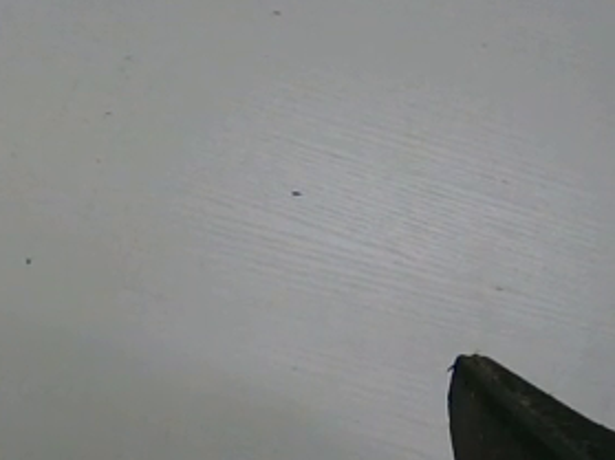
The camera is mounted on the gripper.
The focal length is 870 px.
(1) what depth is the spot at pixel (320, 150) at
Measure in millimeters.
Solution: Roughly 438 mm
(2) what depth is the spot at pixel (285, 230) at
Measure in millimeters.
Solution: Roughly 428 mm
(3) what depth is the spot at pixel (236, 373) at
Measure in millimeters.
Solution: Roughly 413 mm
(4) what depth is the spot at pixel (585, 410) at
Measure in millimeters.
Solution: Roughly 422 mm
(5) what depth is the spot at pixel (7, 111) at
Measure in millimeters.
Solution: Roughly 431 mm
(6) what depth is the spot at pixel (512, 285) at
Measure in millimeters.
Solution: Roughly 431 mm
